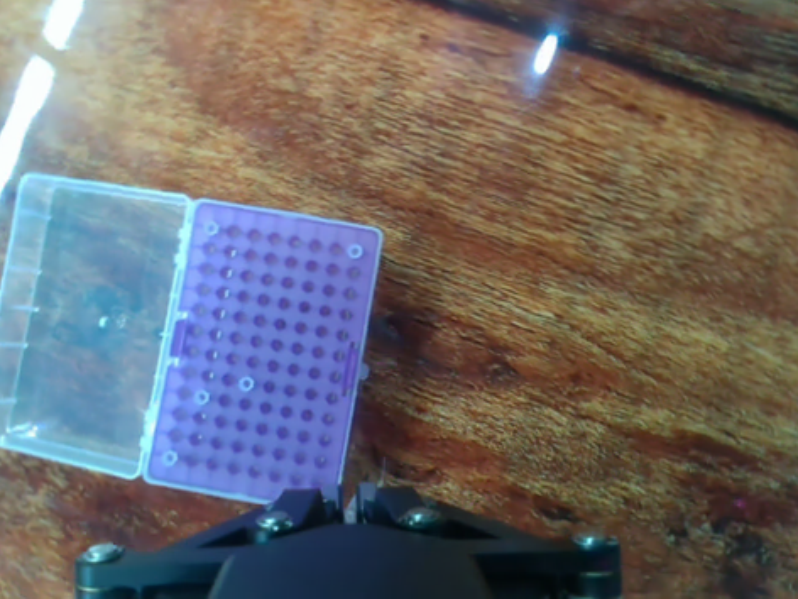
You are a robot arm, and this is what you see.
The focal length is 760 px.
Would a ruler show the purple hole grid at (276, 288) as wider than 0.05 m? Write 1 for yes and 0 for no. 1
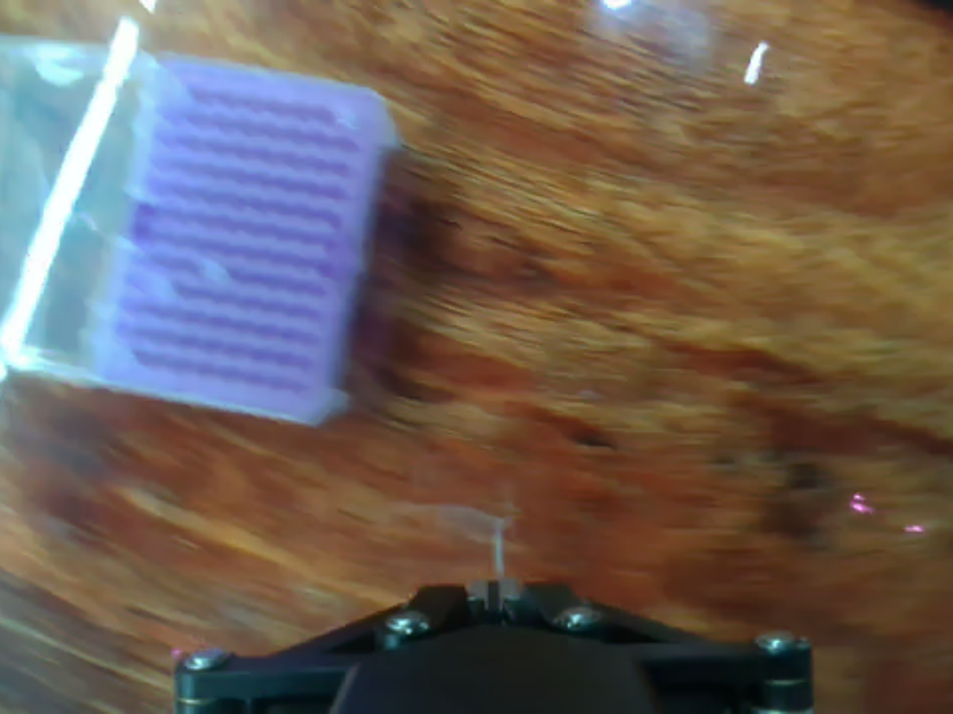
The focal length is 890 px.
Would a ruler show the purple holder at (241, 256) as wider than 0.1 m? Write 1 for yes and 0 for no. 0
